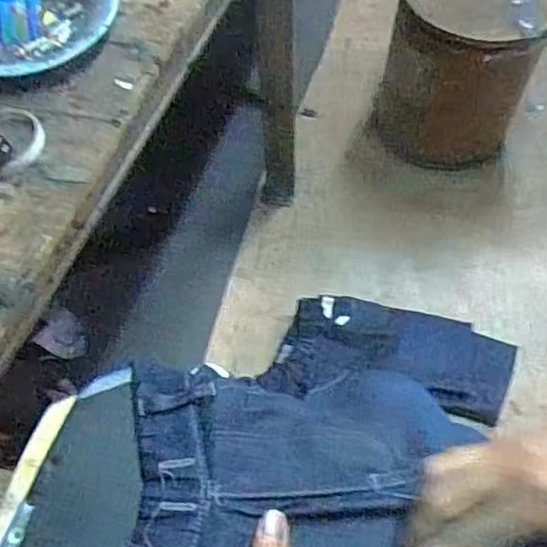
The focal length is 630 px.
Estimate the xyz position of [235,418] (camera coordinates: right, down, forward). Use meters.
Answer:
(-0.025, 0.095, 0.411)

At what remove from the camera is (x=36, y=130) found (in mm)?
628

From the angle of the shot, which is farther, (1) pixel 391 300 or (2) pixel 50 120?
(1) pixel 391 300

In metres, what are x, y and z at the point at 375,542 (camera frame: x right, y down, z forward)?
(0.061, 0.161, 0.376)

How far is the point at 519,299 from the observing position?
4.846 ft

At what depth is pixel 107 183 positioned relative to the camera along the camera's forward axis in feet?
1.963

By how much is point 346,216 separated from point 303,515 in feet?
4.454

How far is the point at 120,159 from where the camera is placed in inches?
24.68

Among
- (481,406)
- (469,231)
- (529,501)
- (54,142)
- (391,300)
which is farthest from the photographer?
(469,231)

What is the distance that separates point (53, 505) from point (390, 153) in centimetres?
149.1

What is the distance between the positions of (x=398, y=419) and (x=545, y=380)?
32.9 cm

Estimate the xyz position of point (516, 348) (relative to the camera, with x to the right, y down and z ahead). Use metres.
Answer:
(0.532, 0.165, 1.408)

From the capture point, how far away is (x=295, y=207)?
65.32 inches

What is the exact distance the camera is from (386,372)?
1.345 meters

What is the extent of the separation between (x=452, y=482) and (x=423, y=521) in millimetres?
25

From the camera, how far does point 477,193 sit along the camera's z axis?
170.7 centimetres

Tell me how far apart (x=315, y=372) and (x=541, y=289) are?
0.585 m

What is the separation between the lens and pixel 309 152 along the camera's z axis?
1664mm

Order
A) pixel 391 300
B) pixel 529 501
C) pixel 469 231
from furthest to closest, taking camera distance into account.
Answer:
pixel 469 231 → pixel 391 300 → pixel 529 501

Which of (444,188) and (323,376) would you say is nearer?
(323,376)

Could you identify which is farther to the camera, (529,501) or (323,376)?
(323,376)

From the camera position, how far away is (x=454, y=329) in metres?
1.436

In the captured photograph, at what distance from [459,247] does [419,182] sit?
0.220 m
